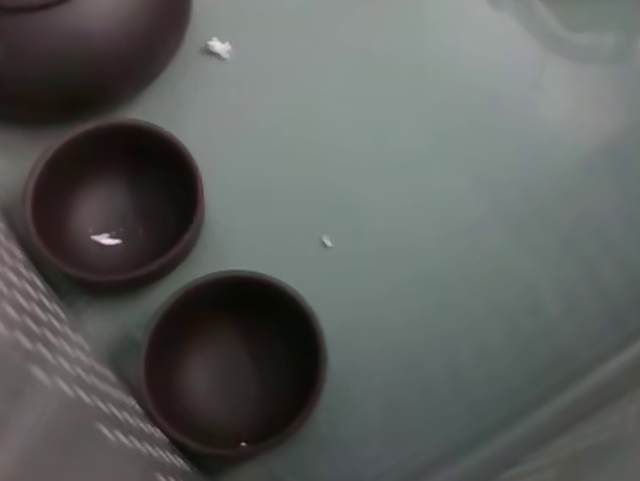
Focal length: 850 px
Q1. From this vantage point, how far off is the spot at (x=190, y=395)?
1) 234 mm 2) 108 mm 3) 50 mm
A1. 1

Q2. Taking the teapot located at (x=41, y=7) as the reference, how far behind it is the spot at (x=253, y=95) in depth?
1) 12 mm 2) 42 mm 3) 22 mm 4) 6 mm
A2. 2

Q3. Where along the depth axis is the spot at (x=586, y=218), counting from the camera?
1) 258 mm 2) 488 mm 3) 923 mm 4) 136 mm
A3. 1

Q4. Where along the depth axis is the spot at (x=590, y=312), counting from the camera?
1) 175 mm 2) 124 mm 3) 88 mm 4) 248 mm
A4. 4

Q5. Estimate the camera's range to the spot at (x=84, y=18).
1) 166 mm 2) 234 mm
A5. 2

